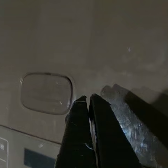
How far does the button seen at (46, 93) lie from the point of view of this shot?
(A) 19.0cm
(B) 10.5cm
A
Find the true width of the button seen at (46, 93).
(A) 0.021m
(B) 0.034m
B
